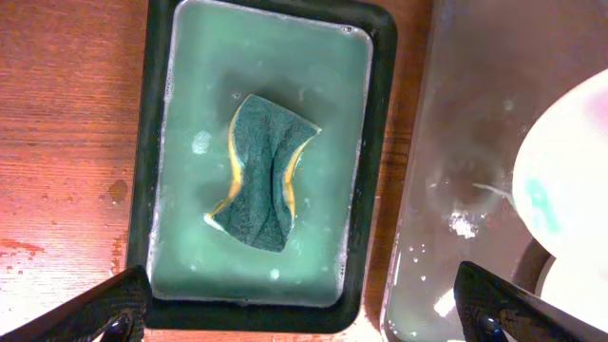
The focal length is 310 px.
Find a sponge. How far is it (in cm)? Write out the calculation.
Pixel: (264, 171)
Opposite edges: (240, 242), (281, 106)
Size in pixels = sqrt((281 - 240)^2 + (242 - 106)^2) = 142 px
Actual size: about 11.7 cm
Depth = focal length * actual size / size in pixels = 310 * 11.7 / 142 = 25.5 cm
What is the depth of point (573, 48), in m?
0.326
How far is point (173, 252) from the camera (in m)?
0.268
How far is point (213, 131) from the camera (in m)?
0.267
